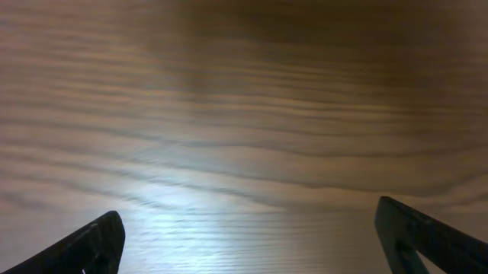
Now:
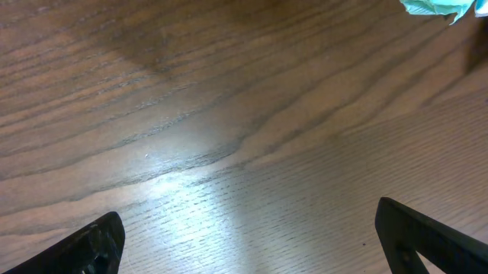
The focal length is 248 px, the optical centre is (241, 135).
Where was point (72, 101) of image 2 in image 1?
[356, 110]
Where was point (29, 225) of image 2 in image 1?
[261, 195]
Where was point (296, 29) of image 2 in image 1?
out of view
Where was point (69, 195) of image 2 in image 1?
[306, 182]
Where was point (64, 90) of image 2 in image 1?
[357, 100]
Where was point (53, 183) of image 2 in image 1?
[302, 167]
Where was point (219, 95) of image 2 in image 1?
[449, 145]
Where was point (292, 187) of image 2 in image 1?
hidden
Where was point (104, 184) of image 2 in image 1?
[336, 182]
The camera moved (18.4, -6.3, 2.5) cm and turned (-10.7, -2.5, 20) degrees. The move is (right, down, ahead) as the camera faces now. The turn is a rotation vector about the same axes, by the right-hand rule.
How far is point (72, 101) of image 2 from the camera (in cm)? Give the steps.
Match in image 1: (356, 110)
Lens distortion: small
Without the rotation = (356, 110) rotated by (10.7, 2.5, -20) degrees = (351, 18)
Parallax in x = 351 − 72 = 279 px
Pixels from centre = 351 − 241 = 110 px
Depth = (focal length × move right − pixels from centre × move ahead) ÷ parallax = (248 × 18.4 − 110 × 2.5) ÷ 279 = (4563.2 − 275) ÷ 279 = 4288.2 ÷ 279 = 15.4 cm
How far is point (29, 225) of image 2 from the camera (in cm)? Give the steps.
Match in image 1: (261, 195)
Lens distortion: small
Without the rotation = (261, 195) rotated by (10.7, 2.5, -20) degrees = (282, 137)
Parallax in x = 282 − 29 = 253 px
Pixels from centre = 282 − 241 = 41 px
Depth = (focal length × move right − pixels from centre × move ahead) ÷ parallax = (248 × 18.4 − 41 × 2.5) ÷ 253 = (4563.2 − 102.5) ÷ 253 = 4460.7 ÷ 253 = 17.6 cm
